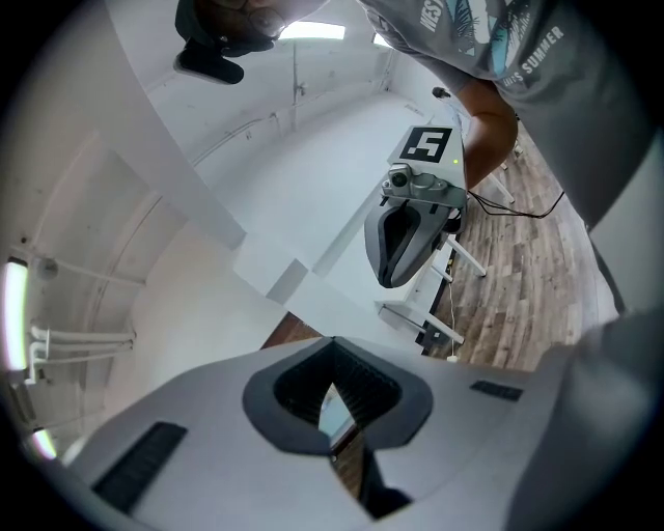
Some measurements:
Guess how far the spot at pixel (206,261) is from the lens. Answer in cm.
Maybe 139.2 centimeters.

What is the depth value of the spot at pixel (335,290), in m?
Around 1.403 meters.

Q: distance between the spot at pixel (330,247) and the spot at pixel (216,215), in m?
Straight line: 1.020 meters.

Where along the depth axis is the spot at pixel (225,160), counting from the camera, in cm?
146.1 centimeters, roughly.

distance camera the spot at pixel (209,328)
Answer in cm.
I'd estimate 122.6 centimeters.

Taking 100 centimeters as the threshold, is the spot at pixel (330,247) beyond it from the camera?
yes

